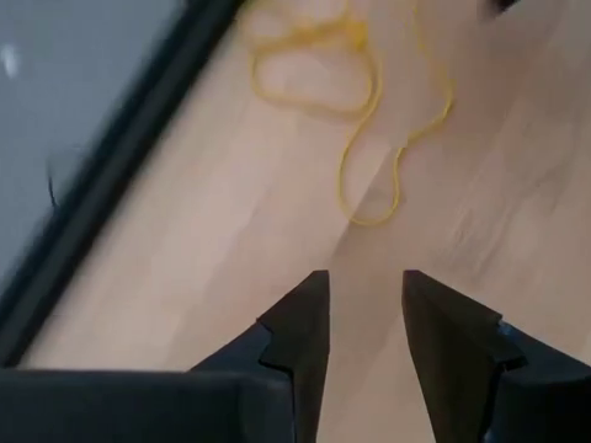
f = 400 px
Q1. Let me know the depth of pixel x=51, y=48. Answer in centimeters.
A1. 22.8 cm

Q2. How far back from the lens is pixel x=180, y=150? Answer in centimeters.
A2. 22.3 cm

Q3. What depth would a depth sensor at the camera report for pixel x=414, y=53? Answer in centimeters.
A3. 21.6 cm

